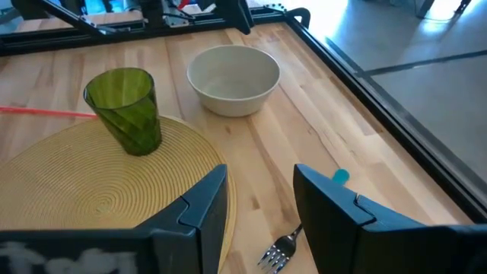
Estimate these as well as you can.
Query: depth from camera for the fork at x=276, y=257
Report lengths in cm. Return JSON.
Result: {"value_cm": 30.0}
Query: Which would be closer to the fingertips, the green cup at x=119, y=95 or the white bowl at x=233, y=71? Return JSON.
Result: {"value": "green cup"}
Query: how far to strafe and how far to raise or lower to aim at the fork at x=276, y=257
Report lengths in cm. Return JSON. Use signs: + is left and down.
Result: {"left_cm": -3.1, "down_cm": 18.9}
